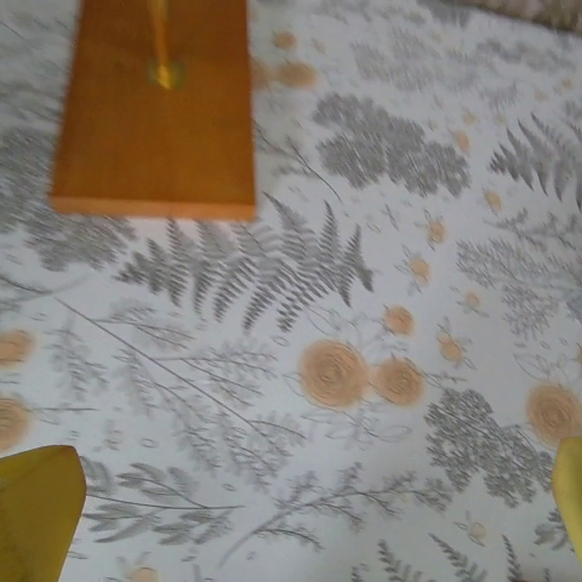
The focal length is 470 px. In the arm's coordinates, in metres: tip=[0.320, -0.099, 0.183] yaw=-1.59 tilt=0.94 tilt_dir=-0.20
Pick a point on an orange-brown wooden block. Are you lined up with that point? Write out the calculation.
Orange-brown wooden block: at (147, 148)
Going straight down, the gripper lands at: (239, 503)
Offset right in the picture ≈ -0.071 m
Offset up in the picture ≈ 0.202 m
Picture right, in the arm's axes = (cos(yaw), sin(yaw)) = (cos(-1.59), sin(-1.59)) = (-0.019, -1.000)
Picture up, in the arm's axes = (-sin(yaw), cos(yaw)) = (1.000, -0.019)
Move = offset right × picture right + offset up × picture up = -0.071 × (-0.019, -1.000) + 0.202 × (1.000, -0.019) = (0.203, 0.067) m
Target = tip + move = (0.320, -0.099) + (0.203, 0.067) = (0.523, -0.032) m
Length of the move = √(0.203² + 0.067²) = 0.214 m
Lined up (within 0.02 m)? 0.214 ≥ 0.02, so no
